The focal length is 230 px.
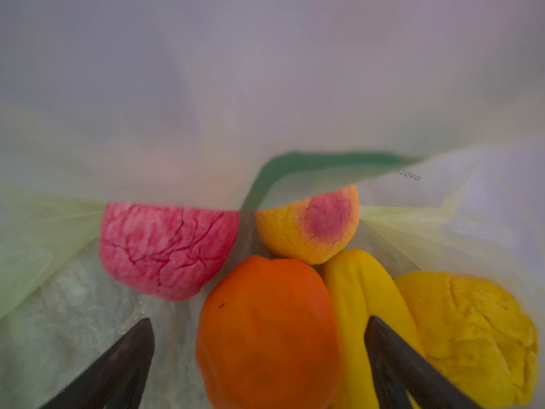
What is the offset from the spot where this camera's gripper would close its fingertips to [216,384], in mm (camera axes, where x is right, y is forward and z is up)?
(-16, 1, -22)

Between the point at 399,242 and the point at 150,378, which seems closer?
the point at 150,378

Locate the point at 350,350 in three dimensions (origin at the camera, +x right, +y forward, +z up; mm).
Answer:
(38, 119, -68)

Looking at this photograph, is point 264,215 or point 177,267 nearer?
point 177,267

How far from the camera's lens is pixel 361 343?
0.392ft

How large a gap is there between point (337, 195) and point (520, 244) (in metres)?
0.23

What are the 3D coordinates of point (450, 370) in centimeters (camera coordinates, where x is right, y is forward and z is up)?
(9.2, 12.8, -8.1)

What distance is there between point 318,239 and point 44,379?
0.16 metres

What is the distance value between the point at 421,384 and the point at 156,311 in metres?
0.13

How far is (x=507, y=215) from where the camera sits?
0.779 feet

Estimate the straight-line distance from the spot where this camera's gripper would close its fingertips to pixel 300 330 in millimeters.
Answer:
20

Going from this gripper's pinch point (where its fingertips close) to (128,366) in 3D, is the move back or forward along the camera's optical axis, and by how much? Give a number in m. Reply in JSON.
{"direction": "back", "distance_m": 0.019}

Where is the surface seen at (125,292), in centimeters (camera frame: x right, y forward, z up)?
(-9.0, 13.5, -5.0)

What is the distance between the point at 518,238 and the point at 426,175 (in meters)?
0.10

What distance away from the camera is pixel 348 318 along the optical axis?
12.3 cm

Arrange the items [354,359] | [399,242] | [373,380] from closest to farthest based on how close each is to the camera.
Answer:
[373,380]
[354,359]
[399,242]

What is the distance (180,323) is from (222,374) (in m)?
0.06

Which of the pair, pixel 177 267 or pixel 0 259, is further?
pixel 0 259

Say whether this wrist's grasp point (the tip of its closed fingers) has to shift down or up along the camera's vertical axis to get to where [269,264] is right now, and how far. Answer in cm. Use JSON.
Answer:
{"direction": "up", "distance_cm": 2.1}

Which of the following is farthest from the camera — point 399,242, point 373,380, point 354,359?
point 399,242

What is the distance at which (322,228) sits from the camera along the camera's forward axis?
12.2cm

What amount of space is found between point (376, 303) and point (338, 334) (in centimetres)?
3.2

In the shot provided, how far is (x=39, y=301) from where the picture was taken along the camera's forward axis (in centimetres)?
12.3

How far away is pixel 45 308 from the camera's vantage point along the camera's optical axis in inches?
4.84

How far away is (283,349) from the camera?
0.315ft

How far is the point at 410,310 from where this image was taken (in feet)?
0.48

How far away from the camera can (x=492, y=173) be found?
24.8 centimetres
